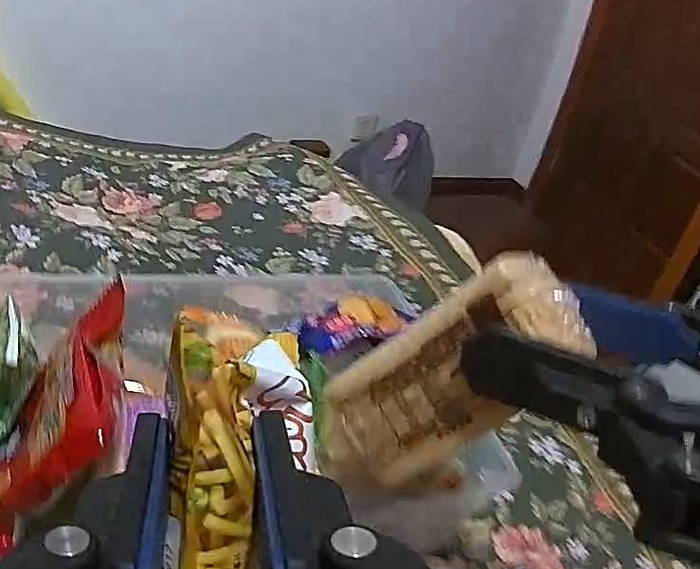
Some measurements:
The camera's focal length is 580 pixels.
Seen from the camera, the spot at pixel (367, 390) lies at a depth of seven inches.
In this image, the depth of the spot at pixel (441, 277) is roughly twenty-one inches.
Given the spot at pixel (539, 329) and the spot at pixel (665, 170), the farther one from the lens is the spot at pixel (665, 170).
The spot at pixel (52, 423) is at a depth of seven inches.
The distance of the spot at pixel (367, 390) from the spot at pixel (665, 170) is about seventy-nine inches.
